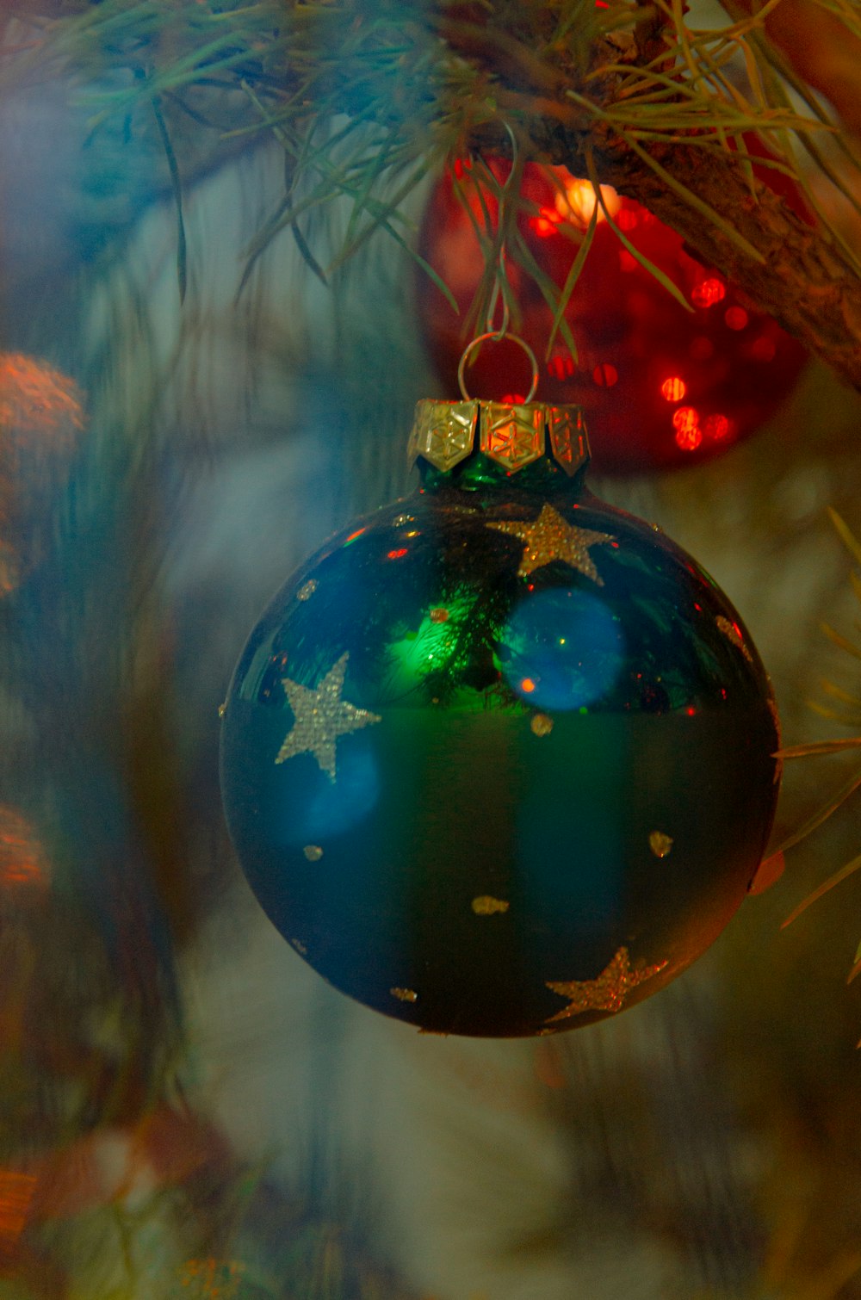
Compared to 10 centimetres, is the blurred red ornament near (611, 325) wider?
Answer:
Nope.
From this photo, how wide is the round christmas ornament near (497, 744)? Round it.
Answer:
6 centimetres.
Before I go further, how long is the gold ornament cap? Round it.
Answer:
2 centimetres.
